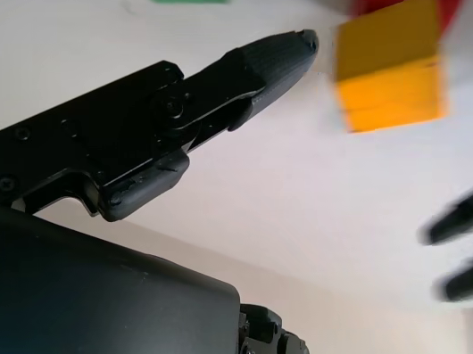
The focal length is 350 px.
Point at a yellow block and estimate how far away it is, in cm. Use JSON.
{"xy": [388, 69], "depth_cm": 16.7}
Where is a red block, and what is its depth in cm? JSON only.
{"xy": [380, 0], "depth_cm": 18.9}
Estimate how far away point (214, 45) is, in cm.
28.8
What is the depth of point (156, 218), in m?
0.640
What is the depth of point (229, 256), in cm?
73.1
